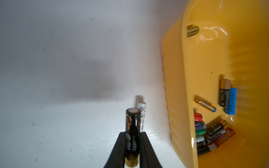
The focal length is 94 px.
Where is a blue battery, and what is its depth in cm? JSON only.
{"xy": [231, 101], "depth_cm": 17.6}
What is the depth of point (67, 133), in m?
0.136
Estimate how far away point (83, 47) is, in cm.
13.4
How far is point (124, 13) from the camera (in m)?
0.142
